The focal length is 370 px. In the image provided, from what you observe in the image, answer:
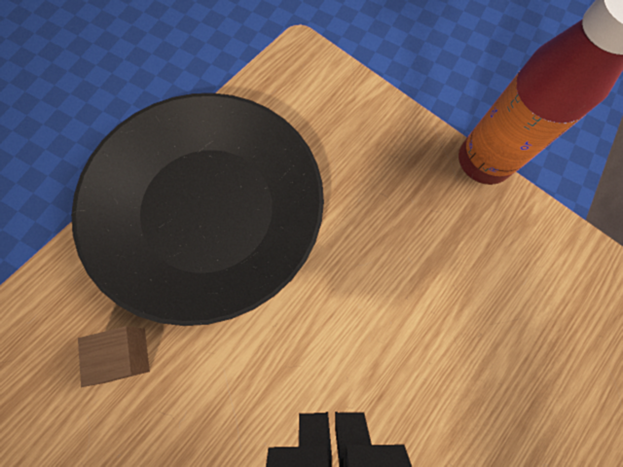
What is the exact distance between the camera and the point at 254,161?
0.930 ft

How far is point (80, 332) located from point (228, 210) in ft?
0.416

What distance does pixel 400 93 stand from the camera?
31.1 cm

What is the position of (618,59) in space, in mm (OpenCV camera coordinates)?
(143, -81, 174)

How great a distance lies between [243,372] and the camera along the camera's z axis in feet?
0.804

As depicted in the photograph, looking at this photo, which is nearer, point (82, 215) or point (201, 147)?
point (82, 215)

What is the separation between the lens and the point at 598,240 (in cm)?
27.8

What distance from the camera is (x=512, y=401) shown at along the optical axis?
244mm

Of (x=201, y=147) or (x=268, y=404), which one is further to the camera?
(x=201, y=147)

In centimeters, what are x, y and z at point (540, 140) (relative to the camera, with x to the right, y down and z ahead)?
(13.9, -5.6, 22.7)

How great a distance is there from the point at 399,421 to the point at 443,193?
0.164 meters

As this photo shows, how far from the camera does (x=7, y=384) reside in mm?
239

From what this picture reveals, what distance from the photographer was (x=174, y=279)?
25.4cm

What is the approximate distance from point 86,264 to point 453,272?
24.7 centimetres

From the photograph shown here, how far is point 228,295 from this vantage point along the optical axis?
0.802ft

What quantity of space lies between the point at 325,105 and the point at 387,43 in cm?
8.5
